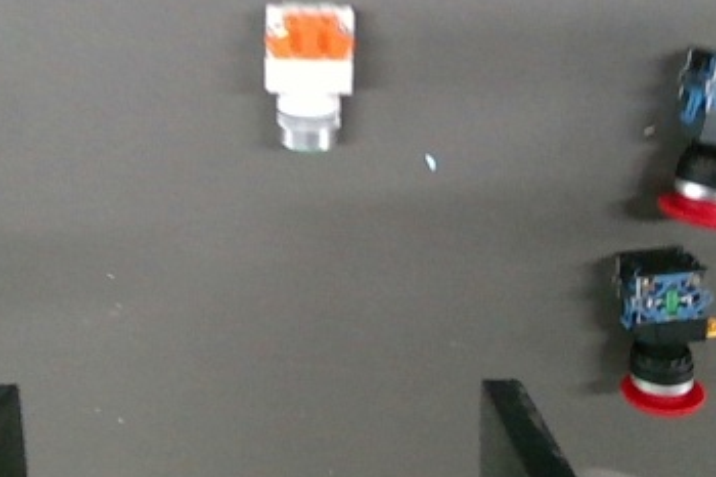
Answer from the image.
> how far till the fingertips are even with the orange block at (309, 52)
Use m. No need to be exact.
0.18 m in the pointing direction.
> How far is the orange block at (309, 52) from the tool's pointing line, up or down, in the wrist camera image in m? No need to be exact.
Move 0.08 m up.
> How should I move, left or right, to get my gripper in line with the orange block at (309, 52)?
right
